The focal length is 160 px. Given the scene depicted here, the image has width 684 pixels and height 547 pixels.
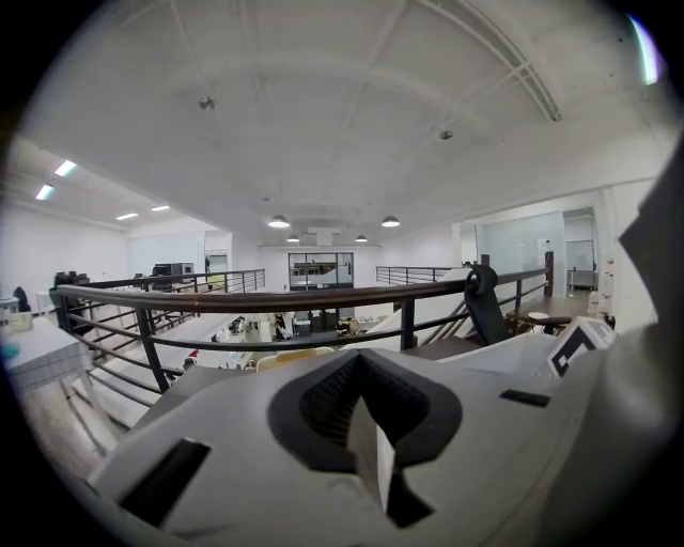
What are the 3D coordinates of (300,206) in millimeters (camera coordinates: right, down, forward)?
(-1547, -1950, 4621)

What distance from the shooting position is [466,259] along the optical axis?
3.753m

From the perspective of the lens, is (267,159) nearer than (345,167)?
Yes

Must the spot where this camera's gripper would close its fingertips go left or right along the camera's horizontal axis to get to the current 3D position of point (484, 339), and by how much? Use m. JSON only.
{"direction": "right", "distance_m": 0.586}

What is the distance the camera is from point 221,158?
214.2 centimetres

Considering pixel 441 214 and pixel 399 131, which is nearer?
pixel 399 131

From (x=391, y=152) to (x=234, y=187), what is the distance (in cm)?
354.1

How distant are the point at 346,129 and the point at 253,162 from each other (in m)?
1.882

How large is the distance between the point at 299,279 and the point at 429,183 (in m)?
5.769

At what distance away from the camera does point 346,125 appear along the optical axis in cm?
217.7

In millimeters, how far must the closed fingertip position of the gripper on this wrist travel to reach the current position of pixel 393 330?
700

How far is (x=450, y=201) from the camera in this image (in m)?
3.297

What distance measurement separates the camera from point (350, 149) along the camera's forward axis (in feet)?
8.979

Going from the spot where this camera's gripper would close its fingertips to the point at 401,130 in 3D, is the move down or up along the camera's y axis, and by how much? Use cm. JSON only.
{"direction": "up", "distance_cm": 256.7}

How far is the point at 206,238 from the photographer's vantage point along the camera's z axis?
12.312 ft

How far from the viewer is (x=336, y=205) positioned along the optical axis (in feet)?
15.983

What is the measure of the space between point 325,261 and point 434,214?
4470mm

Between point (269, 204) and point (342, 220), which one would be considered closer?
point (269, 204)

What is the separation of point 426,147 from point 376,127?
1.177m

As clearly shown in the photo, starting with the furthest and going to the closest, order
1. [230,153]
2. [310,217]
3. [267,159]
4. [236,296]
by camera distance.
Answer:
[310,217] > [267,159] > [230,153] > [236,296]

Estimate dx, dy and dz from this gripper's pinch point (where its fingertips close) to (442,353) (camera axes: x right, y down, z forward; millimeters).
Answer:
(372, 292, 464)

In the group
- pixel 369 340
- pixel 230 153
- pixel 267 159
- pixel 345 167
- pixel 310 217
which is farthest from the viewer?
pixel 310 217

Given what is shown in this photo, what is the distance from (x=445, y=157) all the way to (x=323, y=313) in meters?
6.800

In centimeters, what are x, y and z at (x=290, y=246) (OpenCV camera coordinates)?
(-252.3, -99.3, 635.3)

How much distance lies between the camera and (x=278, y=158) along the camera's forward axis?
262.9cm

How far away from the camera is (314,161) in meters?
2.961

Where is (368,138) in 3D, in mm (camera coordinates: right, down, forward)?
(308, -2451, 2488)
